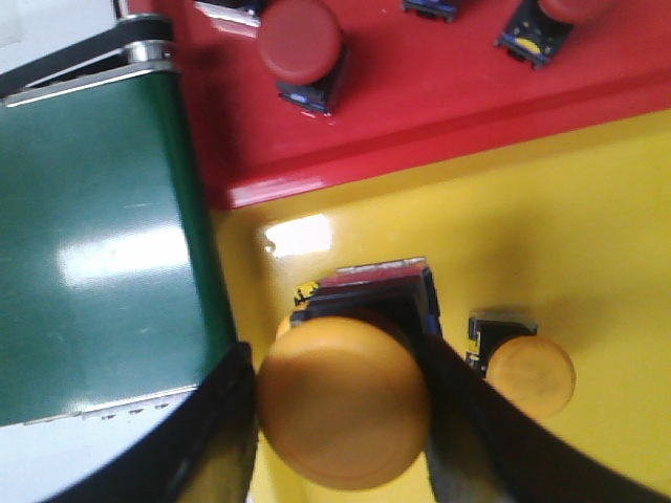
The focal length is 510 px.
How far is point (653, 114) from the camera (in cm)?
26.6
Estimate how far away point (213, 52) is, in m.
0.31
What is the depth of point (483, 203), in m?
0.30
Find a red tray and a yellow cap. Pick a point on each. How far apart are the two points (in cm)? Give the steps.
Red tray: at (432, 94), depth ≈ 29.9 cm
Yellow cap: at (343, 398), depth ≈ 9.8 cm
Difference across the image ≈ 12.6 cm
Depth difference = 29.9 − 9.8 = 20.1 cm
Total distance = √(difference across the image² + depth difference²) = √(12.6² + 20.1²) = 23.7 cm
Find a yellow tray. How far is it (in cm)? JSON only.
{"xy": [548, 230], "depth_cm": 29.9}
